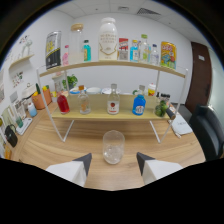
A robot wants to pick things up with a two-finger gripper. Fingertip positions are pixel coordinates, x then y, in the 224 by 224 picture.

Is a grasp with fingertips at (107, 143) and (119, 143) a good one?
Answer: No

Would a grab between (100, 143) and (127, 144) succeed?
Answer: Yes

